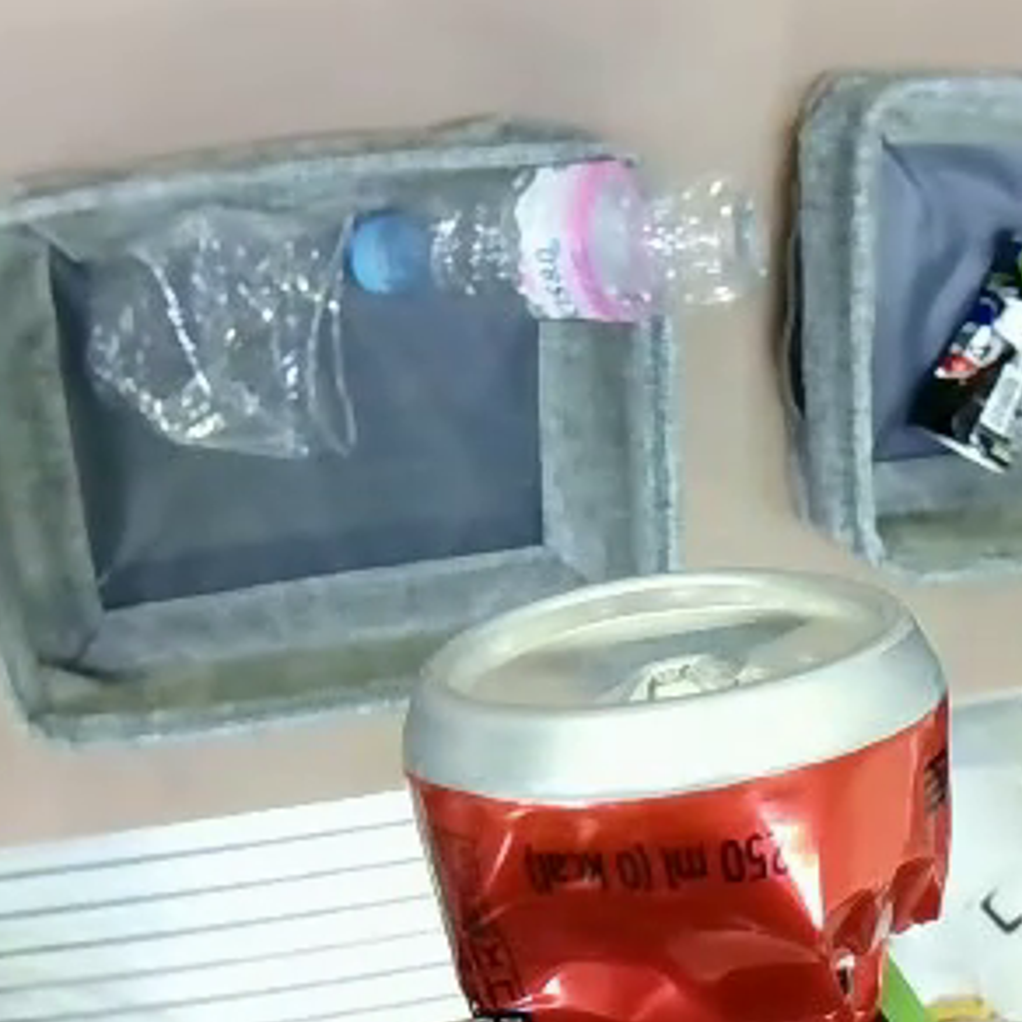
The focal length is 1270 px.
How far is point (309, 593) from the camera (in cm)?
56.8
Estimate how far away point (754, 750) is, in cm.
10.4
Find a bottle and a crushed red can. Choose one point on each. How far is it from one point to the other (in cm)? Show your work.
Bottle: at (572, 236), depth ≈ 43.8 cm
Crushed red can: at (680, 778), depth ≈ 10.4 cm
Difference across the image ≈ 15.0 cm
Depth difference = 43.8 − 10.4 = 33.4 cm
Total distance = √(difference across the image² + depth difference²) = √(15.0² + 33.4²) = 36.6 cm
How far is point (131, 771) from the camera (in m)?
0.58
